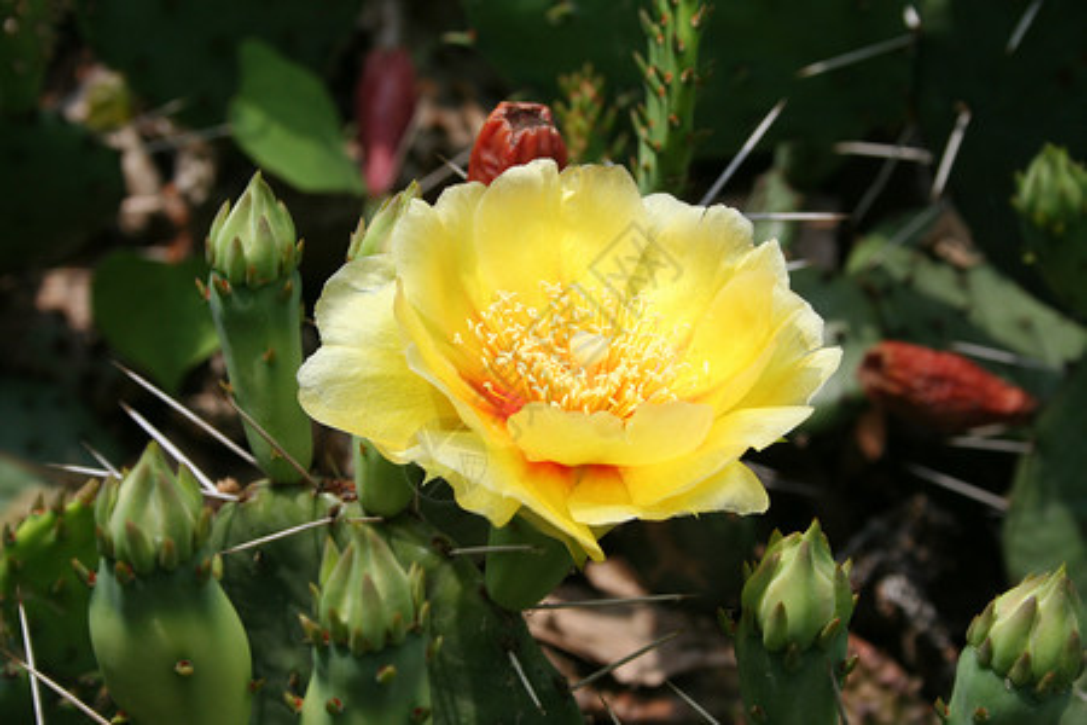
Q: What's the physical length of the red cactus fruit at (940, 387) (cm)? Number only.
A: 3.4
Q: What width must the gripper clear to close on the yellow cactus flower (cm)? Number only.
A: 6.9
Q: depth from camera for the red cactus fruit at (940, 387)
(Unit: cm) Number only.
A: 41.9
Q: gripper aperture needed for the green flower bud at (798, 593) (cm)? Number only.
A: 1.4
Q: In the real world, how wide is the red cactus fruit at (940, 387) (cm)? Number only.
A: 1.4
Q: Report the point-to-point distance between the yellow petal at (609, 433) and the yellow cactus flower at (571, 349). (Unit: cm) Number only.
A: 2.3
